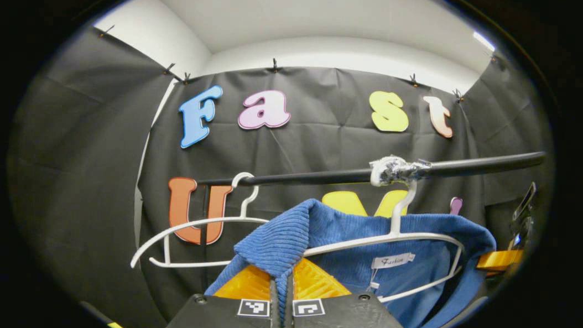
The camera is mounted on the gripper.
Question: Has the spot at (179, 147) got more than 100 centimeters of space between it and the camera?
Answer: no

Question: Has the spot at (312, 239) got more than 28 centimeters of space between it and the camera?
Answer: no

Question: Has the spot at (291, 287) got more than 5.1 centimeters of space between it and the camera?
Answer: yes

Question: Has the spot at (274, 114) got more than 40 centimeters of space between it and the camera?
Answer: yes

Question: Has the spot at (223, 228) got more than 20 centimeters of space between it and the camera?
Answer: yes

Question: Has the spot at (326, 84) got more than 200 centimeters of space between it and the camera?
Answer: no

